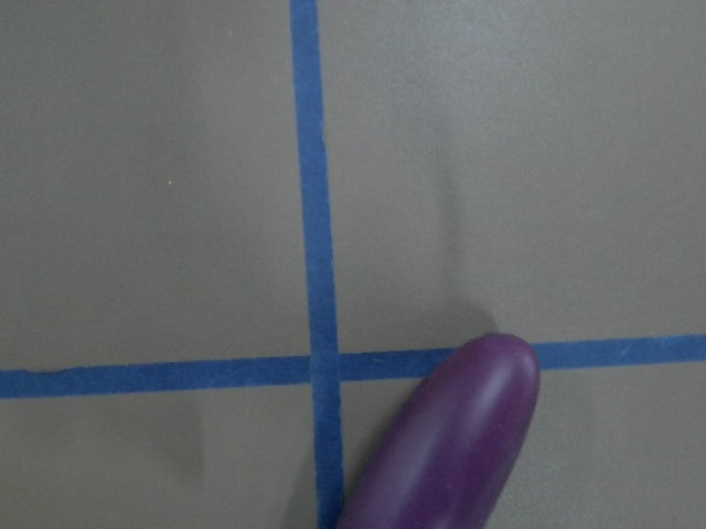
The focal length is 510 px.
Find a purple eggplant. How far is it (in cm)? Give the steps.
Location: (452, 452)
Edge pixels: (392, 417), (512, 469)
Size in the image = sqrt((512 - 392)^2 + (469 - 417)^2) = 131 px
True size ≈ 3.9 cm
Depth = focal length * true size / size in the image = 510 * 3.9 / 131 = 15.2 cm
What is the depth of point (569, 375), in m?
0.186
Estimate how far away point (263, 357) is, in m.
0.182
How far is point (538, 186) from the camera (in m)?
0.188
